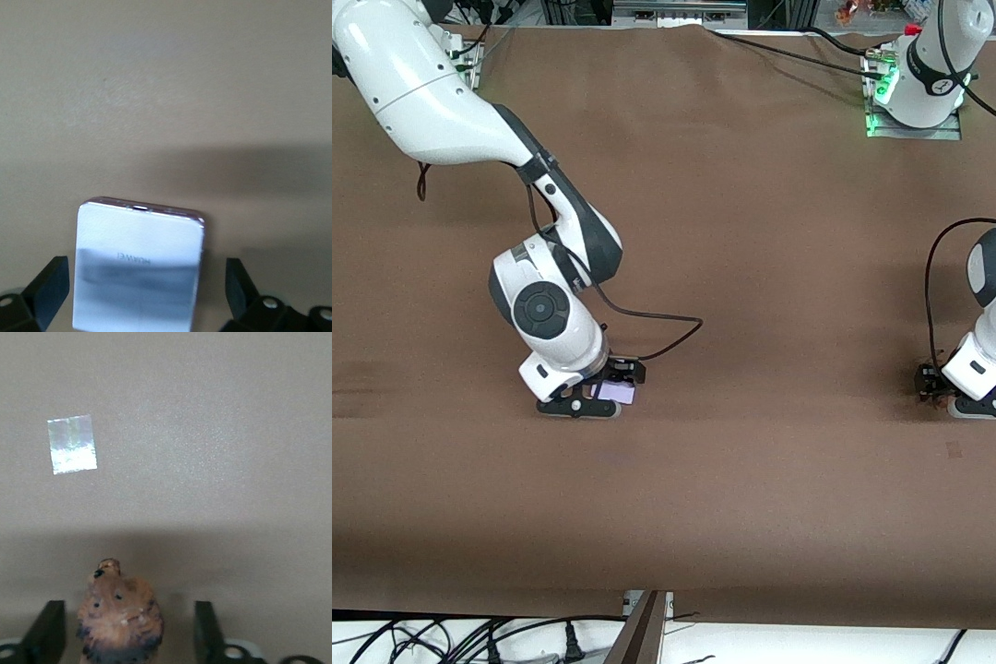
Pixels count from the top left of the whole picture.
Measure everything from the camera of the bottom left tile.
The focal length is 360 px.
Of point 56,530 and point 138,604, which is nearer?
point 138,604

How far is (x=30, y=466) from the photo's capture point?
0.19 meters

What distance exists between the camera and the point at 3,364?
7.40 inches

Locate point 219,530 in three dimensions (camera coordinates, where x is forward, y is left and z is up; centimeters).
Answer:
(19.4, -2.8, -1.7)

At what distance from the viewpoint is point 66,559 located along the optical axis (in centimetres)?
19.1

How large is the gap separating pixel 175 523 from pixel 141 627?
7.6cm

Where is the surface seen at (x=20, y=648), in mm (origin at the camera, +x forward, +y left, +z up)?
(117, 48, -49)

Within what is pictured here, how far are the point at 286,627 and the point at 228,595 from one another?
1.39 inches

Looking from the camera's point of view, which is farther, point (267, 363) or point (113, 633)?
point (267, 363)

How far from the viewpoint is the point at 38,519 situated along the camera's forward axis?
19.0 cm

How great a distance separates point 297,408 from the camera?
7.70 inches

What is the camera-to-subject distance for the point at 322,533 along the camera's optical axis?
19.7 centimetres

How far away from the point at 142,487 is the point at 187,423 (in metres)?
0.04

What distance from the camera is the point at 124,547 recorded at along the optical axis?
0.19 meters

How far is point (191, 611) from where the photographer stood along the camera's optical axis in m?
0.19

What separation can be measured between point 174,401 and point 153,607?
4.33 inches
